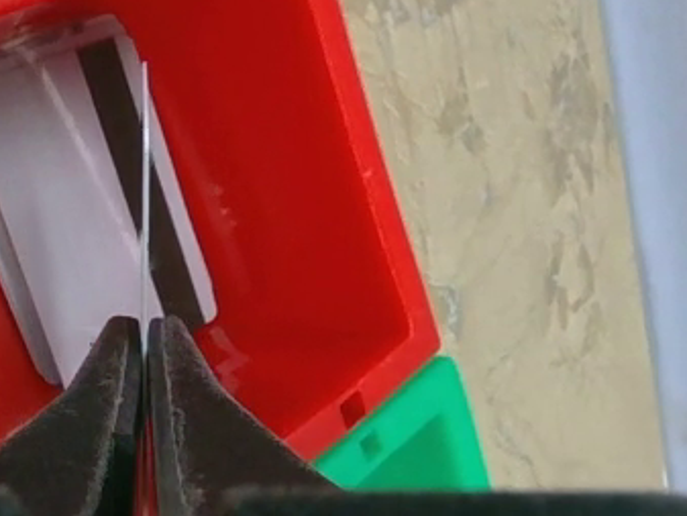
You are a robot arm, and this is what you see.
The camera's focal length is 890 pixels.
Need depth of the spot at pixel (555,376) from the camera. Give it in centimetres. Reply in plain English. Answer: The camera sees the spot at pixel (555,376) at a depth of 41.3 cm.
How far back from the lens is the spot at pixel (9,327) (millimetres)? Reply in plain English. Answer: The depth of the spot at pixel (9,327) is 219 mm.
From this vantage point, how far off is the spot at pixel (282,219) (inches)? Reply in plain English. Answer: The spot at pixel (282,219) is at a depth of 9.1 in.
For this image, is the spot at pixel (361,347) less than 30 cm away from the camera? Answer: yes
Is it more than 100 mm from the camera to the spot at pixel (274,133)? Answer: yes
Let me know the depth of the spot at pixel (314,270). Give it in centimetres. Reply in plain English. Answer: The spot at pixel (314,270) appears at a camera distance of 23.0 cm.
